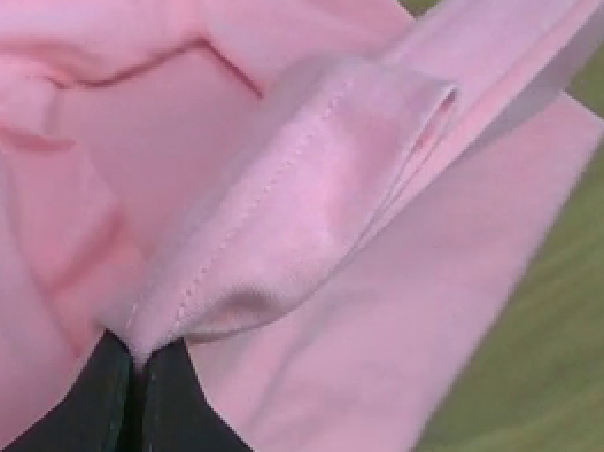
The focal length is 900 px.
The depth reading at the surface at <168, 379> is 12 centimetres.
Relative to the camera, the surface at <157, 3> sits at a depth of 30 centimetres.
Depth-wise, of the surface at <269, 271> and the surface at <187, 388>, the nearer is the surface at <187, 388>.
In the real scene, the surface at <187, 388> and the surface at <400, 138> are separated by 6 centimetres, point to point.
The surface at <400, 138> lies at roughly 15 centimetres from the camera.
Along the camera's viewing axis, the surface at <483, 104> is 17 centimetres out.
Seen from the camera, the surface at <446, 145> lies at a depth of 16 centimetres.
